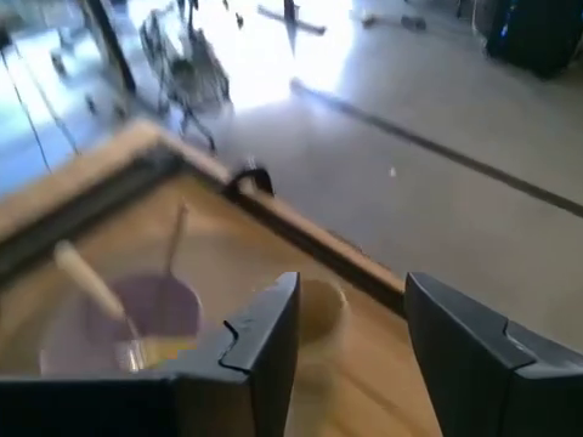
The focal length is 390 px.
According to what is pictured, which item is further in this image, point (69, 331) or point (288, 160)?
point (288, 160)

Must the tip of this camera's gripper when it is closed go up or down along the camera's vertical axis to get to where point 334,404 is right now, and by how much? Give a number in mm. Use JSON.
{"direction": "down", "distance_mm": 165}

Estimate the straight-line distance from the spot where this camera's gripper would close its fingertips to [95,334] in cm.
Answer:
38.9

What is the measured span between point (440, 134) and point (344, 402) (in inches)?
70.74

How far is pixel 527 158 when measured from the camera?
175.1 centimetres

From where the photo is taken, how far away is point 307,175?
6.003 feet

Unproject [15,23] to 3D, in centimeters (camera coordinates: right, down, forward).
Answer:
(-51.9, -36.8, 77.7)

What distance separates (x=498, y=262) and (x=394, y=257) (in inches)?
15.12

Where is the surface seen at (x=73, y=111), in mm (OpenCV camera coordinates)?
(-1261, -625, 2374)

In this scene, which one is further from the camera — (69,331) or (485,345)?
(69,331)

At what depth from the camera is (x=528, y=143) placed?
5.967 ft

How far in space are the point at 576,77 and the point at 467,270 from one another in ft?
5.255

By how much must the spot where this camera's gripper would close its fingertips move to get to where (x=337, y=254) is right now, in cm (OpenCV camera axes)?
(4.0, 2.6, 38.7)

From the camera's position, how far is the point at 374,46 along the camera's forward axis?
260.0cm

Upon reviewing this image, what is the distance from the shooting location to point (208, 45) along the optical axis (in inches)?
84.26

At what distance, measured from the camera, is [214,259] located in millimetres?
522

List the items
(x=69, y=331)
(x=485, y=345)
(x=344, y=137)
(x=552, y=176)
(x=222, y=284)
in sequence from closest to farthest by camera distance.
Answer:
1. (x=485, y=345)
2. (x=69, y=331)
3. (x=222, y=284)
4. (x=552, y=176)
5. (x=344, y=137)

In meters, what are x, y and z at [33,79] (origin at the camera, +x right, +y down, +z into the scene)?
(-1.681, -0.910, 2.685)

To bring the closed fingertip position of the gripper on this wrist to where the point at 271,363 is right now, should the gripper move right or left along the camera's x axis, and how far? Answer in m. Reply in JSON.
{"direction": "left", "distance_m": 0.022}

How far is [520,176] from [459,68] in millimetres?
975

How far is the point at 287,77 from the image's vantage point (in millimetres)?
2438

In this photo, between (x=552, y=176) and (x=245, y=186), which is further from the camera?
(x=552, y=176)

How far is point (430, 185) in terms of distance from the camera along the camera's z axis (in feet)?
5.599

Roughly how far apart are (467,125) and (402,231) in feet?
2.639

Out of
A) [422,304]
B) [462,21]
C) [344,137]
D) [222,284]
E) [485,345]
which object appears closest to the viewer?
[485,345]

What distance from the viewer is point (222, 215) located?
22.61 inches

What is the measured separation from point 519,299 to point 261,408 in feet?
4.887
